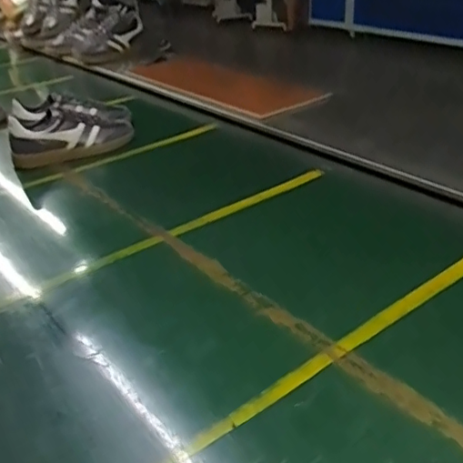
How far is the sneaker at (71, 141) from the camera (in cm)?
118.2
